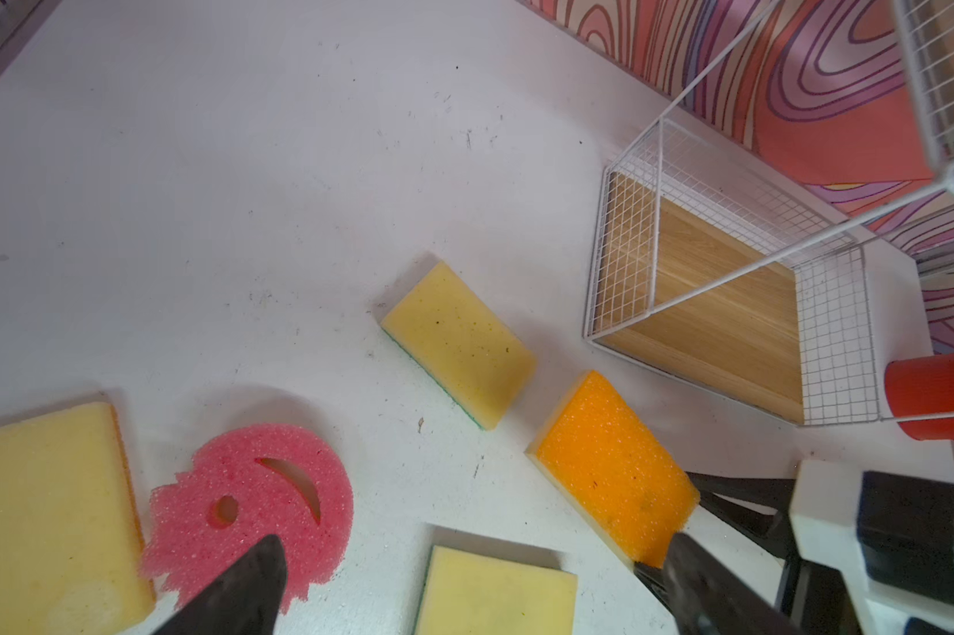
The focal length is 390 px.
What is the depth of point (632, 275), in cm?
39.2
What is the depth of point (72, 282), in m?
0.24
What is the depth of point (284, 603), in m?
0.21
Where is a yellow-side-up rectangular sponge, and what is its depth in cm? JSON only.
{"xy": [494, 624], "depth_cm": 26.1}
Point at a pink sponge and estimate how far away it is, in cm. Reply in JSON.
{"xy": [245, 497], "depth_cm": 21.4}
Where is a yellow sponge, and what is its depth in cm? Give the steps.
Pixel: (444, 326)
Opposite edges: (410, 291), (515, 397)
Apparent size = √((515 − 410)² + (397 − 291)²) = 149 px
Real size ≈ 11.3 cm
Distance from the camera = focal length × real size ÷ apparent size = 390 × 11.3 ÷ 149 = 29.6 cm
